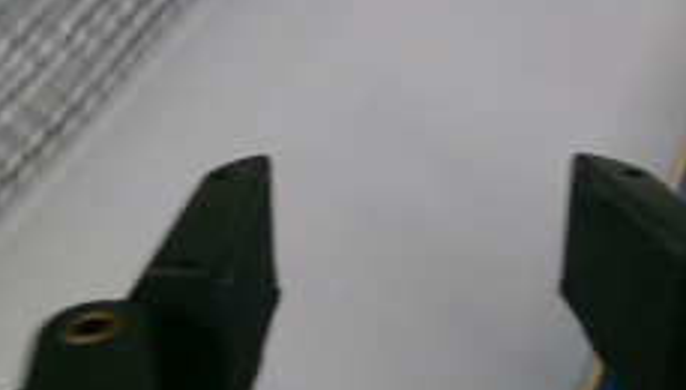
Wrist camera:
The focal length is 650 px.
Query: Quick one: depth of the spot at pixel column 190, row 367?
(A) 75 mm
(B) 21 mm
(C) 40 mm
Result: (A)
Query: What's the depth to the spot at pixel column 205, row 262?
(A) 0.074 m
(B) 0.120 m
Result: (A)
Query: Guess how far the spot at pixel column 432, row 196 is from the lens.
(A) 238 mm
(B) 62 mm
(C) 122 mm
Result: (A)
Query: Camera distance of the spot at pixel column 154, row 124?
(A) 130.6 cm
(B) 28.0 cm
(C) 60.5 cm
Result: (B)
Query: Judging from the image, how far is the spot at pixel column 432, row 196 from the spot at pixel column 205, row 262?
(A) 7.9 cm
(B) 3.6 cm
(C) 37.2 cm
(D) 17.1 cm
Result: (D)
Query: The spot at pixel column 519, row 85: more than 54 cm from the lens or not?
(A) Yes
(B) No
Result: (B)
